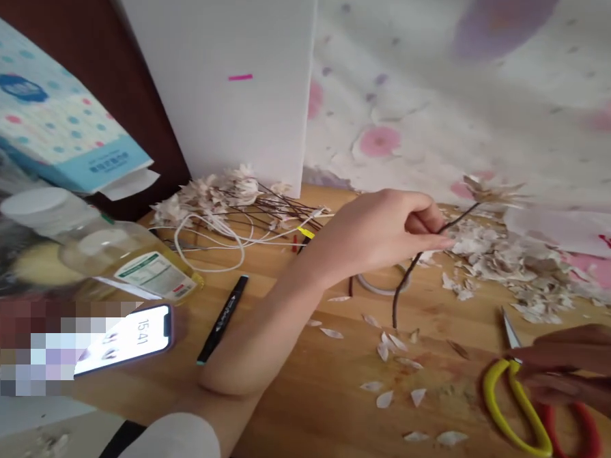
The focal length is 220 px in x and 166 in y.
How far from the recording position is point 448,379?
0.27 metres

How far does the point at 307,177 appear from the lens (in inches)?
22.22

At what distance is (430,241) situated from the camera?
0.17m

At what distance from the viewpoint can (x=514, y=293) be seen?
361 mm

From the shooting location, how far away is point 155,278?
248 millimetres

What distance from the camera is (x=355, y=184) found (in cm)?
54.7

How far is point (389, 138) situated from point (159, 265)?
0.48 meters

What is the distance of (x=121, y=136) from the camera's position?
303 millimetres

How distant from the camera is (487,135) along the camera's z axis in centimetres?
38.7

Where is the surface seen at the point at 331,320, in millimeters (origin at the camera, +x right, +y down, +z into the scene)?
(39, 177, 315)

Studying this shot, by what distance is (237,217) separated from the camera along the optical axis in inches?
18.43

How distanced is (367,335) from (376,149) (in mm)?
453

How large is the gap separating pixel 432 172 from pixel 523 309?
14.48 inches

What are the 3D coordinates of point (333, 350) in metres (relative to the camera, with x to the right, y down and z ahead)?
(0.038, 0.216, 0.287)

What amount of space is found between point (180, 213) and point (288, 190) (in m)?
0.23

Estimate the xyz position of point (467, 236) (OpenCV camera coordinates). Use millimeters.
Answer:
(313, 20, 418)

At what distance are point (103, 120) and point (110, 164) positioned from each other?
0.233 feet
